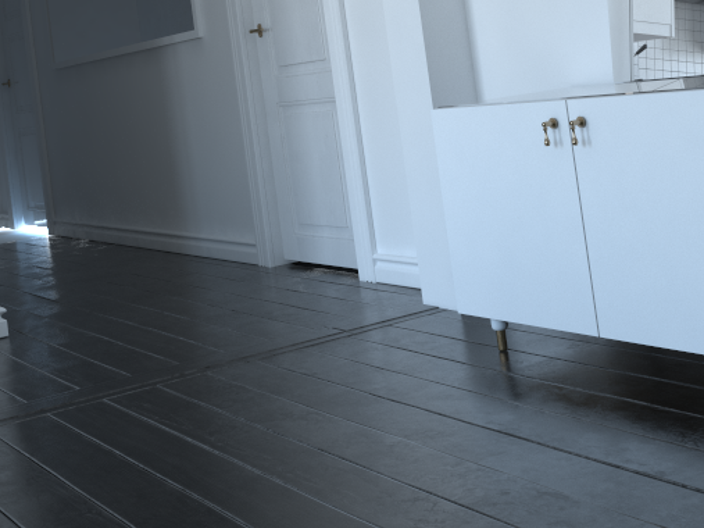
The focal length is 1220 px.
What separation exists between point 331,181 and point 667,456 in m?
2.96

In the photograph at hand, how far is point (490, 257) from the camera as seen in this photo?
357cm

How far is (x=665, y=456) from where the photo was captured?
2691 mm

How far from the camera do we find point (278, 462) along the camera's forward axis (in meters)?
2.98

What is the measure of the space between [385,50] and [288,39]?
2.86 ft

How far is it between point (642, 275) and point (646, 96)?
0.45 metres

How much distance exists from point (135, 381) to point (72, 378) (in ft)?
0.98

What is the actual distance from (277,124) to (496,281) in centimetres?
244

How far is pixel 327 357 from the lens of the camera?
3954 mm

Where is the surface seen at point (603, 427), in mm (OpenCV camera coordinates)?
(569, 360, 2930)

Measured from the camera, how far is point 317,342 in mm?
4179

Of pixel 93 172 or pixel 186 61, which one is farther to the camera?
pixel 93 172

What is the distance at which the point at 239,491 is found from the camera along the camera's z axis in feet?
9.23

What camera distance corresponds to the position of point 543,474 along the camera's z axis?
106 inches

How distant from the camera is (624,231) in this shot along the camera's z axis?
10.1 ft

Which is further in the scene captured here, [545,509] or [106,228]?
[106,228]

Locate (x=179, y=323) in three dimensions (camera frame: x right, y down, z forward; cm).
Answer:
(-66, 22, 483)

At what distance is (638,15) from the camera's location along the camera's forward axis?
11.8ft

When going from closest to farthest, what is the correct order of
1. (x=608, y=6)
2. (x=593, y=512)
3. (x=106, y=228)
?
(x=593, y=512) < (x=608, y=6) < (x=106, y=228)

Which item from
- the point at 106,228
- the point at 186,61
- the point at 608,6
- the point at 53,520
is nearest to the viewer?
the point at 53,520

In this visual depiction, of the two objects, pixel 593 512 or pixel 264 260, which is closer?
pixel 593 512

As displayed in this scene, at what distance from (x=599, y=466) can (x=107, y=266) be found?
4.44 m

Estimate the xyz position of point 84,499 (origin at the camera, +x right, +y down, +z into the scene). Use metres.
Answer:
(-0.61, 0.52, 2.89)
